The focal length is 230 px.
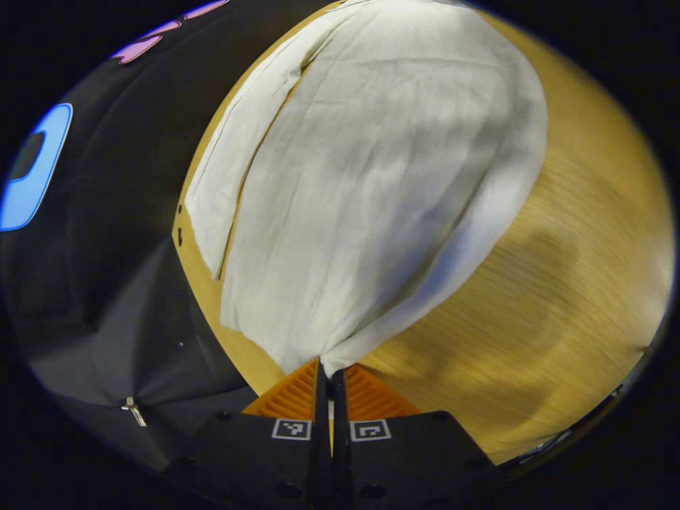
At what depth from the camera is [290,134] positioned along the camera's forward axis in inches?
6.68

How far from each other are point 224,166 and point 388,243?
265 mm

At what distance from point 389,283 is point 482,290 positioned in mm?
45

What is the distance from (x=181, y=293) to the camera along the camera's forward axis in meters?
0.475

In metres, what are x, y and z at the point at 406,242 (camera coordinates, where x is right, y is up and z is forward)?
(0.032, 0.007, 0.105)

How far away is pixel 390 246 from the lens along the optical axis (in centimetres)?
10.9

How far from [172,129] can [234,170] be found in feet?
1.025

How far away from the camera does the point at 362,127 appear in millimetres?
123

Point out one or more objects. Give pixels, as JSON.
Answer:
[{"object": "white trousers", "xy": [370, 162]}]

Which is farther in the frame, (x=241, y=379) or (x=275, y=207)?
(x=241, y=379)

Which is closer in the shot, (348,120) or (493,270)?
(493,270)

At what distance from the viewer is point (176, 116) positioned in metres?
0.296

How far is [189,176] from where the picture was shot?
408mm

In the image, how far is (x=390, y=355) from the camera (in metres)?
0.109

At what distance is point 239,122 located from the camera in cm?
25.0

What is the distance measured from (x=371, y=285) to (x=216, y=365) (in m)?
0.561

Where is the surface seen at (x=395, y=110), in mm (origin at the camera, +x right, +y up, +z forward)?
(34, 99, 108)

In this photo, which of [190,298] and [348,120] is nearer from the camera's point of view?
[348,120]
